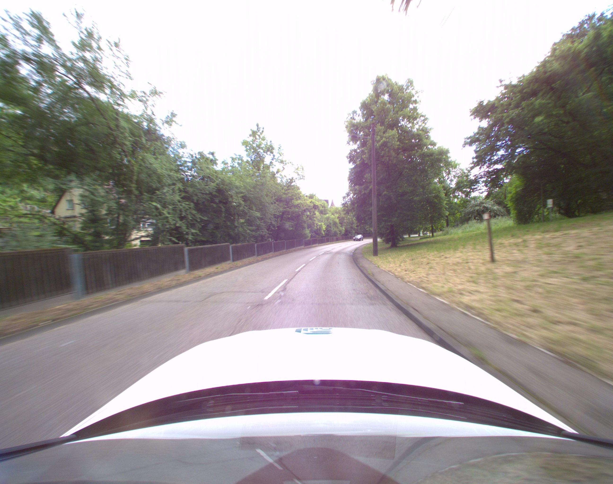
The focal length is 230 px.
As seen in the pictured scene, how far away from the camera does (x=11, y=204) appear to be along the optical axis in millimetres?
25273

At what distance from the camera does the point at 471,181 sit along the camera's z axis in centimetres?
2089

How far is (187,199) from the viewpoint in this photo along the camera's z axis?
55.3 feet

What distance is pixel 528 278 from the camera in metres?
5.52

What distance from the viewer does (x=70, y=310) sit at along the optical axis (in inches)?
183

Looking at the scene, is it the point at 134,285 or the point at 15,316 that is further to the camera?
the point at 134,285

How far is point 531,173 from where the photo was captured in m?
20.9

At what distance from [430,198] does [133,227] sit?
22967mm

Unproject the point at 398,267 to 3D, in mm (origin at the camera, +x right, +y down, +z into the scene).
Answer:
(4019, 1208, 10495)

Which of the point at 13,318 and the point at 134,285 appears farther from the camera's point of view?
the point at 134,285

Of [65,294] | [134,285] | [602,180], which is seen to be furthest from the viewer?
[602,180]

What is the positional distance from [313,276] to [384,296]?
4046mm

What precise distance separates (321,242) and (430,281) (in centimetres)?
3580

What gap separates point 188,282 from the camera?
822cm

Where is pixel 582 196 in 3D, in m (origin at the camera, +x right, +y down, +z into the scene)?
(21.08, -3.41, 17.80)

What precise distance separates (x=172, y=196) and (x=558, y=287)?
18.4 m

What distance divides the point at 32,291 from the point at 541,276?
426 inches

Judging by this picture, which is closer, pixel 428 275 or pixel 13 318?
pixel 13 318

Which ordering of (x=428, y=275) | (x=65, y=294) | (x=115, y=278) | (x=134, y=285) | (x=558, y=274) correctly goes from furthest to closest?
(x=428, y=275) > (x=134, y=285) > (x=115, y=278) > (x=558, y=274) > (x=65, y=294)

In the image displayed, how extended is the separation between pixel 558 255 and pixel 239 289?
31.3ft

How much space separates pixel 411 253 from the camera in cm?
1353

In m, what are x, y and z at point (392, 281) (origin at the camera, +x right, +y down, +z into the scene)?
(2.80, 1.38, 7.86)

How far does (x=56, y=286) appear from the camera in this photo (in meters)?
4.69
